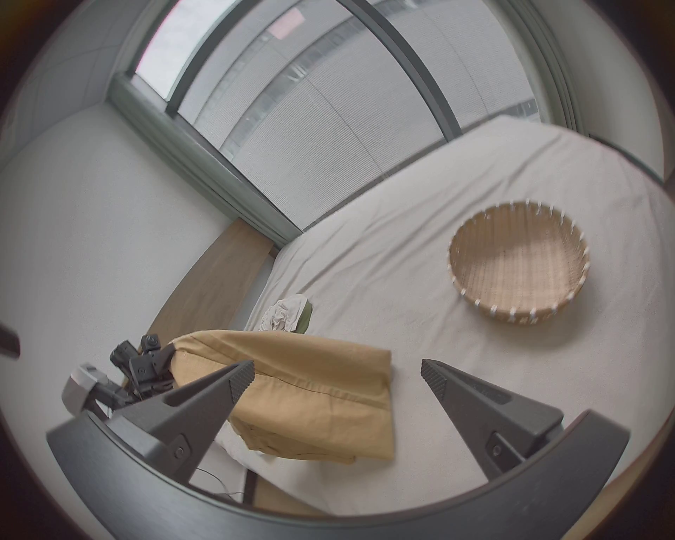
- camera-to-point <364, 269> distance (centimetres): 64.1
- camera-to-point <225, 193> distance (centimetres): 122.9
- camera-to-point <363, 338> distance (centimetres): 46.4
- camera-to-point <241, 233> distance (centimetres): 136.3
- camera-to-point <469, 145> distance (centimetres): 67.8
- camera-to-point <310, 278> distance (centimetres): 86.7
